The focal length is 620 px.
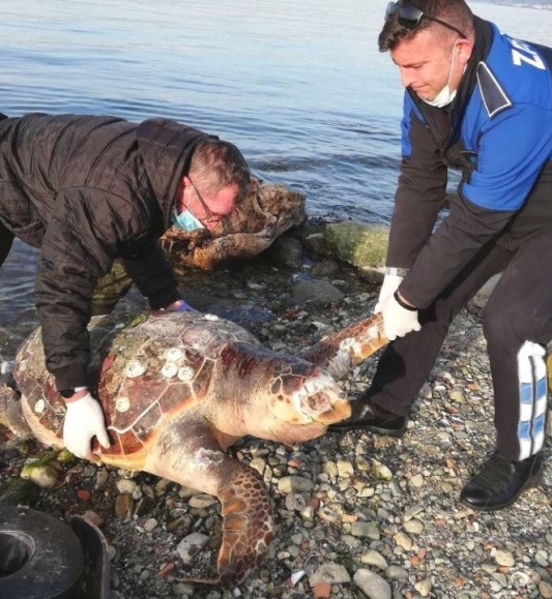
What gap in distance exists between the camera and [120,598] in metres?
3.14

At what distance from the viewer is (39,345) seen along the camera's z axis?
453 cm

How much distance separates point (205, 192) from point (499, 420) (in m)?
2.26

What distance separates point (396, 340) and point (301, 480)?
1139mm

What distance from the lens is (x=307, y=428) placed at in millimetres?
3766

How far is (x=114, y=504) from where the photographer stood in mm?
3834

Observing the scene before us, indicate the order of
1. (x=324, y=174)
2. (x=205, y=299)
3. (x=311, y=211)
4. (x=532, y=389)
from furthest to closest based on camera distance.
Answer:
1. (x=324, y=174)
2. (x=311, y=211)
3. (x=205, y=299)
4. (x=532, y=389)

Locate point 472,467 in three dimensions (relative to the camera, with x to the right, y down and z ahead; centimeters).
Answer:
(134, 114, 429)

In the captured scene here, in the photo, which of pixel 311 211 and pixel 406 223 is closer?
pixel 406 223

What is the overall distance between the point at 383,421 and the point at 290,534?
1.19m

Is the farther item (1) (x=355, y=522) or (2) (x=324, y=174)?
(2) (x=324, y=174)

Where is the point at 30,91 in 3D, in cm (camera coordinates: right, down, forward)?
(-636, -539, 1578)

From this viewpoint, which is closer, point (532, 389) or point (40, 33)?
point (532, 389)

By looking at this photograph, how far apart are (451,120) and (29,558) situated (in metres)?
3.11

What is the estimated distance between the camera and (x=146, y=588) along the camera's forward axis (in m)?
3.22

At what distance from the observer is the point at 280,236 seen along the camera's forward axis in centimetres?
835

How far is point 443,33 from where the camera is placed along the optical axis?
3.03 metres

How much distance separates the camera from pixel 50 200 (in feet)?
11.9

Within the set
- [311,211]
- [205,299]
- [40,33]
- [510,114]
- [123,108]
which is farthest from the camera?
[40,33]

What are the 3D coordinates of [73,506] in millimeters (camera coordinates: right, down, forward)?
(-1281, 1308, 3818)

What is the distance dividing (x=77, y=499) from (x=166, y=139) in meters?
2.32

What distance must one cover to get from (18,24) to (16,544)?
28181 mm

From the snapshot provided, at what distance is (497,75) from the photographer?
3.09 metres
